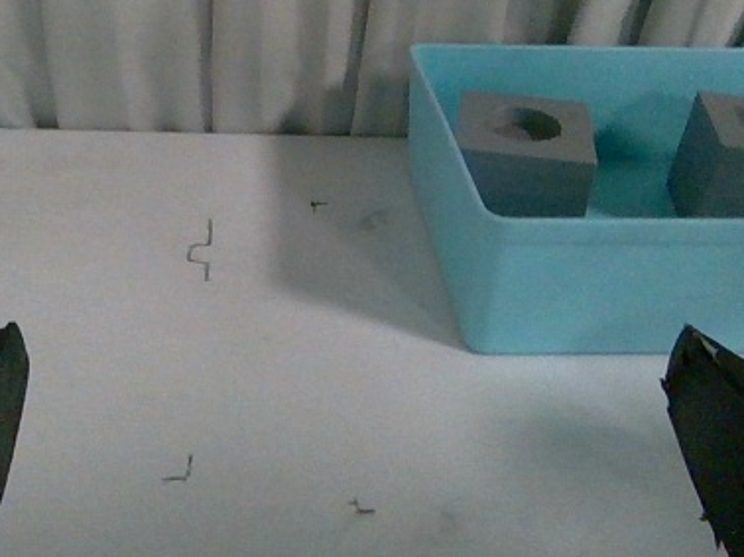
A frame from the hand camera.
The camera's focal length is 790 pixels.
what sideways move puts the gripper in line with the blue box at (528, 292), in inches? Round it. Right by 5 inches.
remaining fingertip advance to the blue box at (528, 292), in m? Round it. 0.26 meters.
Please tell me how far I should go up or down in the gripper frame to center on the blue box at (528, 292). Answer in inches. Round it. Down by 8 inches.
